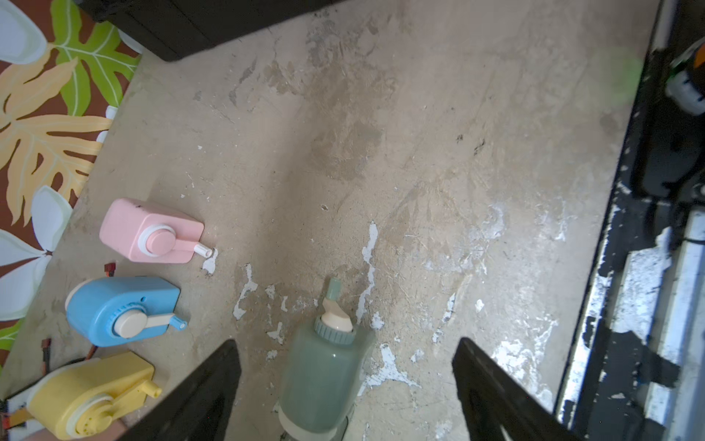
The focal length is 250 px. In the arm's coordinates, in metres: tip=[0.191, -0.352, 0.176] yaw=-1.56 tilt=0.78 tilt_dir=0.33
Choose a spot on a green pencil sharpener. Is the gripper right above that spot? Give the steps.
Green pencil sharpener: pixel (324, 373)
Going straight down, the gripper lands at: (399, 313)
Error right in the picture ≈ -0.044 m
Error up in the picture ≈ -0.032 m
Picture right, in the arm's axes = (cos(yaw), sin(yaw)) = (cos(-1.56), sin(-1.56)) = (0.011, -1.000)
Picture up, in the arm's axes = (-sin(yaw), cos(yaw)) = (1.000, 0.011)
Move = error right · picture right + error up · picture up = -0.044 · (0.011, -1.000) + (-0.032) · (1.000, 0.011) = (-0.032, 0.044) m
Target = tip + move = (0.191, -0.352) + (-0.032, 0.044) = (0.159, -0.308) m
Distance to move = √((-0.032)² + 0.044²) = 0.054 m
Lined up (within 0.02 m)? 0.054 ≥ 0.02, so no
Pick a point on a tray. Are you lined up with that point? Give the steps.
Tray: pixel (643, 287)
Going straight down, the gripper lands at: (399, 313)
Error right in the picture ≈ 0.192 m
Error up in the picture ≈ 0.022 m
Picture right, in the arm's axes = (cos(yaw), sin(yaw)) = (cos(-1.56), sin(-1.56)) = (0.011, -1.000)
Picture up, in the arm's axes = (-sin(yaw), cos(yaw)) = (1.000, 0.011)
Move = error right · picture right + error up · picture up = 0.192 · (0.011, -1.000) + 0.022 · (1.000, 0.011) = (0.024, -0.192) m
Target = tip + move = (0.191, -0.352) + (0.024, -0.192) = (0.215, -0.544) m
Distance to move = √(0.024² + (-0.192)²) = 0.193 m
Lined up (within 0.02 m)? 0.193 ≥ 0.02, so no
